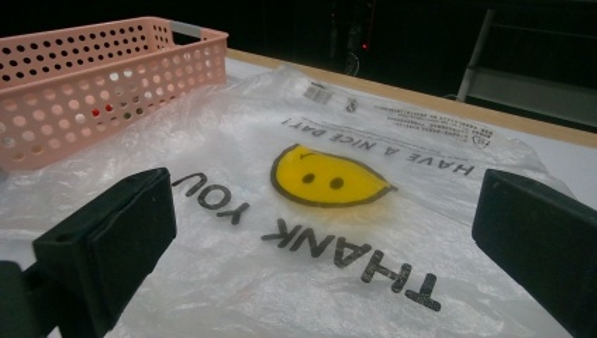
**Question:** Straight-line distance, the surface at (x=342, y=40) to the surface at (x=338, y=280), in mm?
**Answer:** 1939mm.

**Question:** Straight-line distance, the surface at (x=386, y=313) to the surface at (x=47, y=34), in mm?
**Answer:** 537mm.

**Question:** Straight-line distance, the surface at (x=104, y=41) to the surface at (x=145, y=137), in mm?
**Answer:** 242mm.

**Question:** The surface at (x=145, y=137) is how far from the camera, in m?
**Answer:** 0.347m.

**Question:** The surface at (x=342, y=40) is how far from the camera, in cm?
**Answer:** 190.8cm.

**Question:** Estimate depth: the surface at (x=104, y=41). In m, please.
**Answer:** 0.473m.

